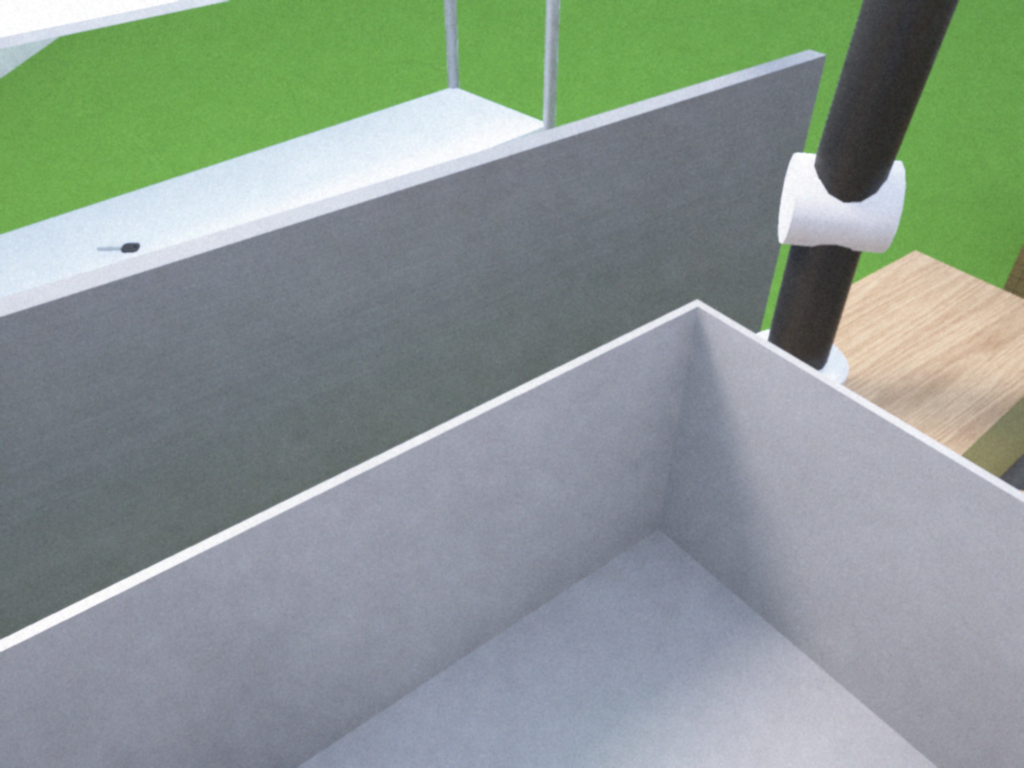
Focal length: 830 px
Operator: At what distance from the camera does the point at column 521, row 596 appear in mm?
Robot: Estimated at 450 mm.
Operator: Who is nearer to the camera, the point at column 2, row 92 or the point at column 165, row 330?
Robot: The point at column 165, row 330 is nearer the lens.
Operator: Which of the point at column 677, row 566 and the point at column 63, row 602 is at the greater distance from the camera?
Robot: It would be the point at column 63, row 602.
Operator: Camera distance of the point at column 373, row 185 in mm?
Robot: About 578 mm from the camera.
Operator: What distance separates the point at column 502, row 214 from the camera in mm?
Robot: 644 mm.
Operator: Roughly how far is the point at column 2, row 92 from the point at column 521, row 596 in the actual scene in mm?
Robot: Close to 3438 mm.
